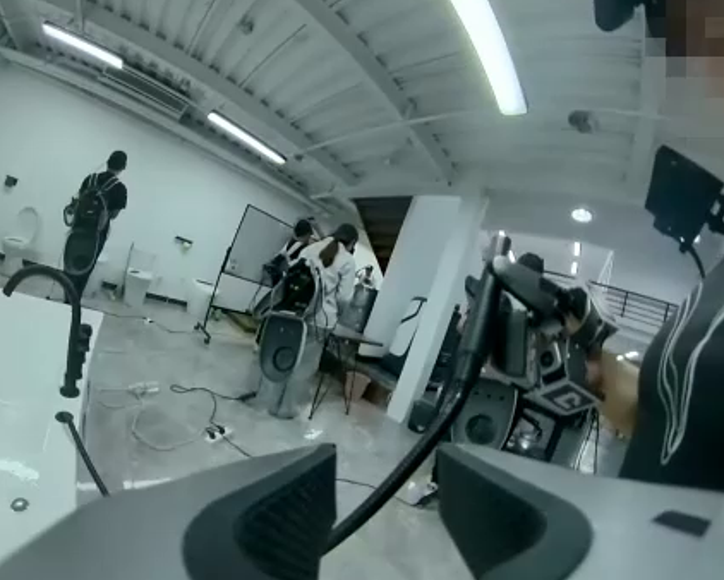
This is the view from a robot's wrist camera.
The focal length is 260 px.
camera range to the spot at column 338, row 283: 1.67 meters
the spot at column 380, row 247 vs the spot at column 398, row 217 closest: The spot at column 398, row 217
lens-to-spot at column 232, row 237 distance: 4.11 meters
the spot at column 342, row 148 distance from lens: 3.17 meters
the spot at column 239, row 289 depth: 4.22 meters
